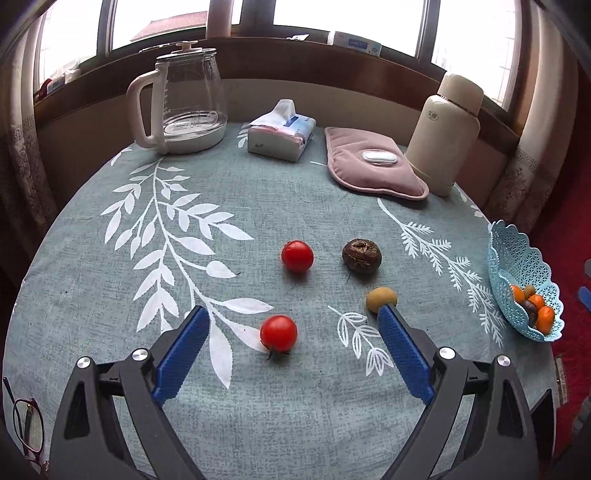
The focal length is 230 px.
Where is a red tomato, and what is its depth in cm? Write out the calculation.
Position in the image: (296, 254)
Endpoints: (285, 244), (308, 268)
Apparent span = sqrt((308 - 285)^2 + (268 - 244)^2) = 33 px
Physical span ≈ 3.0 cm
Depth = focal length * physical span / apparent span = 230 * 3.0 / 33 = 20.9 cm
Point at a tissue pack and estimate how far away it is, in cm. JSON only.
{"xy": [280, 134], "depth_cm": 32.9}
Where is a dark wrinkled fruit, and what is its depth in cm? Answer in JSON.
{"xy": [362, 255], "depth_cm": 21.0}
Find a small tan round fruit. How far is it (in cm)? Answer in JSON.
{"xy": [382, 295], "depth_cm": 18.2}
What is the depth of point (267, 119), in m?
0.354
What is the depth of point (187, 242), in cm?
21.7
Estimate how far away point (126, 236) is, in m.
0.206
